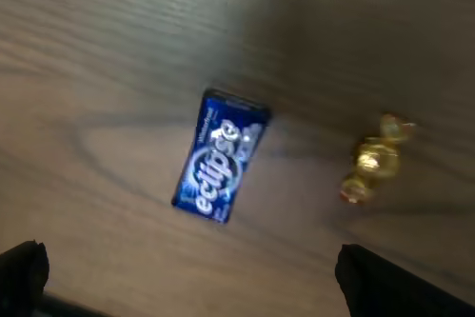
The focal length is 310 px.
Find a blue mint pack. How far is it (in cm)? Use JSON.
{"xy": [220, 168], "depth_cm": 19.7}
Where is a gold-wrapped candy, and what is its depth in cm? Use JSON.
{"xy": [376, 158], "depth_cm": 17.4}
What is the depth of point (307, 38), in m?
0.170
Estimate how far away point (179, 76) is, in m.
0.190
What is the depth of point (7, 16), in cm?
19.5
